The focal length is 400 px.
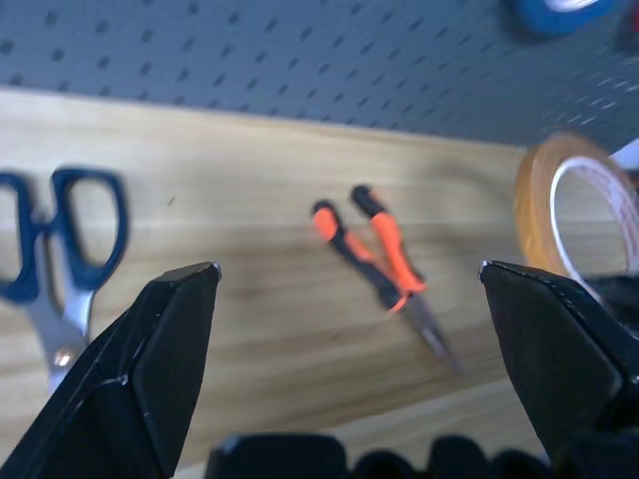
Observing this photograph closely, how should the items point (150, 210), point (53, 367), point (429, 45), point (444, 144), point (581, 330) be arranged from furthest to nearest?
point (444, 144) → point (429, 45) → point (150, 210) → point (53, 367) → point (581, 330)

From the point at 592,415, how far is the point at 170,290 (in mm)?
80

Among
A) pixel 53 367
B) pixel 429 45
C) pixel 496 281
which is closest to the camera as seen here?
pixel 496 281

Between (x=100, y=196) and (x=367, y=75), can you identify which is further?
(x=367, y=75)

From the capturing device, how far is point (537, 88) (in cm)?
36.4

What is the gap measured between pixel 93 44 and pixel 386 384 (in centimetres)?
28.0

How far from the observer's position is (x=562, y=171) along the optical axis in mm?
199

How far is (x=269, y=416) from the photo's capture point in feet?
0.722

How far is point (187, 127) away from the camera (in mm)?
286

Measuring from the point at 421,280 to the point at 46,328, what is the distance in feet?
0.749

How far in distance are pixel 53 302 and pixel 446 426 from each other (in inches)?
9.67

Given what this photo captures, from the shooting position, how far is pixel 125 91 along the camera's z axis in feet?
0.880

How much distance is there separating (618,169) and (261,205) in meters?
0.222

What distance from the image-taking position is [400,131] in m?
0.379

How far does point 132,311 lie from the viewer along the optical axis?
0.074 metres

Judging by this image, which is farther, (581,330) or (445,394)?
(445,394)

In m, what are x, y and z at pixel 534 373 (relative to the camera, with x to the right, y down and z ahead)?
(0.046, 0.028, 0.082)

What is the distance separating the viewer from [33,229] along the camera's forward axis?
209 millimetres

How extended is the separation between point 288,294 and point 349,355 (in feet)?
0.185

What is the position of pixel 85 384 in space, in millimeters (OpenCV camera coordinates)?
(-36, 22, 60)

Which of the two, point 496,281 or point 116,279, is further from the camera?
point 116,279

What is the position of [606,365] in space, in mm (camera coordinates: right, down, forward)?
(47, 20, 63)

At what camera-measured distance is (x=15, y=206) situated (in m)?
0.215
